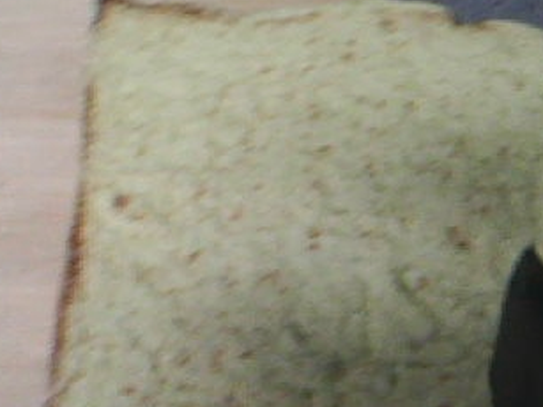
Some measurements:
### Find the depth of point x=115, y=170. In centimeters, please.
22.6

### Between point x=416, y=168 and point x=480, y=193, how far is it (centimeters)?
1.6

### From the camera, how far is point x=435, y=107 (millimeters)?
227

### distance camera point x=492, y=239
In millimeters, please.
219

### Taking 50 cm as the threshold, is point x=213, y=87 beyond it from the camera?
No.

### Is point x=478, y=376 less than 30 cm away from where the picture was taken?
Yes.

